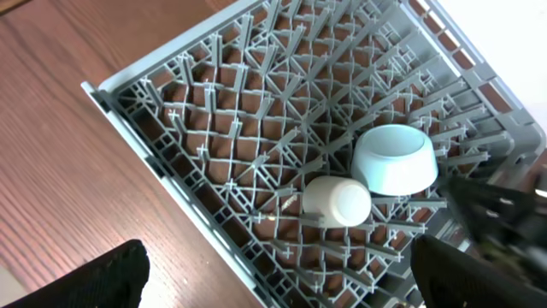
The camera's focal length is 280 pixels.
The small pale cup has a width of 2.6 in.
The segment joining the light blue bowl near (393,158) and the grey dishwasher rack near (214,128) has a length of 10.1 in.
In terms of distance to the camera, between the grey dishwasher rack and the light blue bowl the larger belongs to the grey dishwasher rack.
